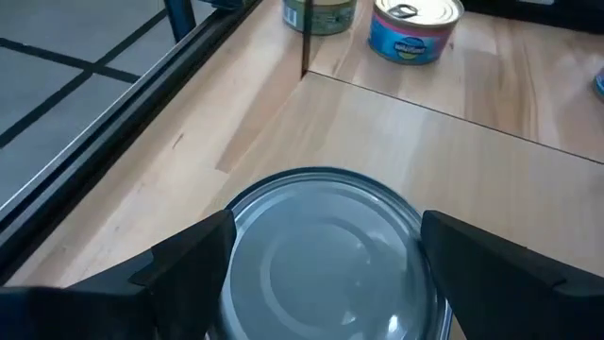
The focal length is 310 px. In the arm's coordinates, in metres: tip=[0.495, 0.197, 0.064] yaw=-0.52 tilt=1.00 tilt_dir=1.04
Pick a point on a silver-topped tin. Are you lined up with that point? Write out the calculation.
Silver-topped tin: pixel (325, 260)
Going straight down, the gripper lands at: (331, 233)
Error right in the picture ≈ -0.003 m
Error up in the picture ≈ -0.009 m
Picture right, in the arm's axes = (cos(yaw), sin(yaw)) = (cos(-0.52), sin(-0.52)) = (0.868, -0.497)
Picture up, in the arm's axes = (-sin(yaw), cos(yaw)) = (0.497, 0.868)
Move = error right × picture right + error up × picture up = -0.003 × (0.868, -0.497) + (-0.009) × (0.497, 0.868) = (-0.007, -0.006) m
Goal = tip + move = (0.495, 0.197) + (-0.007, -0.006) = (0.488, 0.191) m
Distance to move = √((-0.007)² + (-0.006)²) = 0.009 m
Lined up (within 0.02 m)? 0.009 < 0.02, so yes
